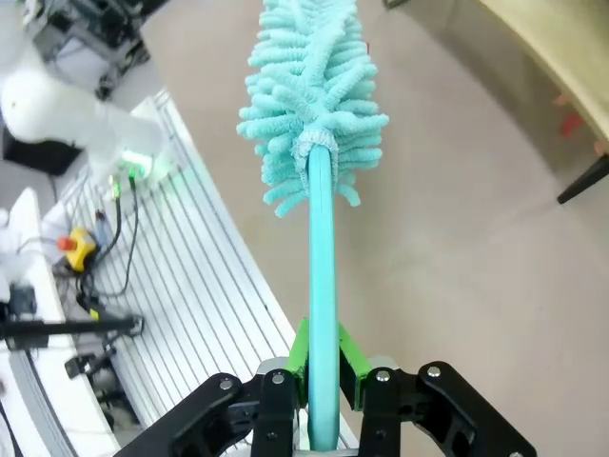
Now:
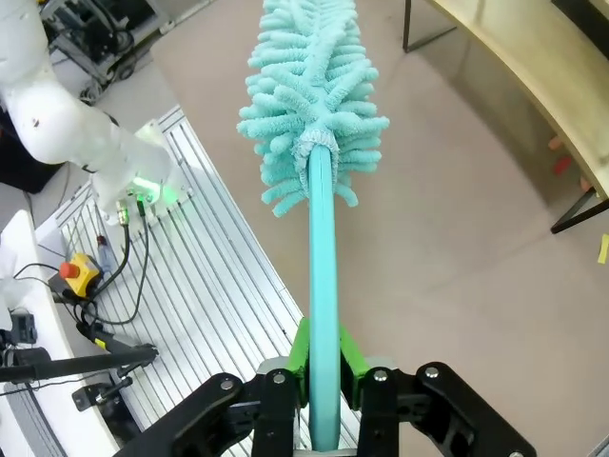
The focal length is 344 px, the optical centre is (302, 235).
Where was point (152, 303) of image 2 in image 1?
[143, 275]
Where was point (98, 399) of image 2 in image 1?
[87, 368]
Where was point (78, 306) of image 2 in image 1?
[78, 278]
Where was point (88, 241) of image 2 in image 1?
[89, 216]
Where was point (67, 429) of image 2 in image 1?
[60, 399]
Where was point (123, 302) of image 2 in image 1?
[117, 274]
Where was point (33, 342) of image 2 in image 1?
[34, 313]
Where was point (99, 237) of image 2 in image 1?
[97, 212]
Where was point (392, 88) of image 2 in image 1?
[373, 45]
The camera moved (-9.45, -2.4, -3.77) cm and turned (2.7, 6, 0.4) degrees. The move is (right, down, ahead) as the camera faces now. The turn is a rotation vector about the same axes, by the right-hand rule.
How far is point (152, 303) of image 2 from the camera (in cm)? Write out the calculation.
Same point in image 1: (143, 275)
Lens distortion: too large to triangulate
Estimated depth ≈ 68.7 cm
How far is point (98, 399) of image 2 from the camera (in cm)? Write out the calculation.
Same point in image 1: (87, 368)
Lens distortion: too large to triangulate
Estimated depth ≈ 57.4 cm
